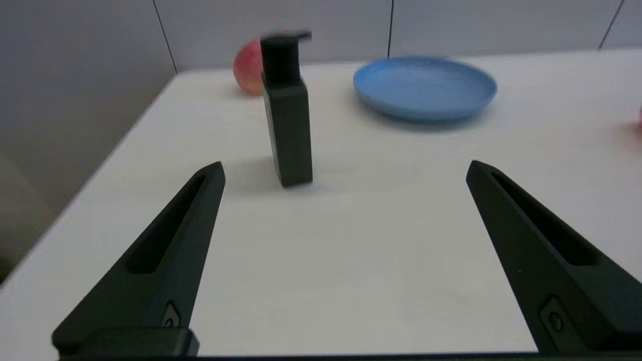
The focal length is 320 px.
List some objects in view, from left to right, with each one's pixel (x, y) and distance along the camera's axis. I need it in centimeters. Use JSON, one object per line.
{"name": "red apple", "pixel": [248, 67], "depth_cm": 47.4}
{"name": "black pump bottle", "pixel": [285, 94], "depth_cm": 27.0}
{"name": "blue plate", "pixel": [418, 89], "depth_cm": 49.1}

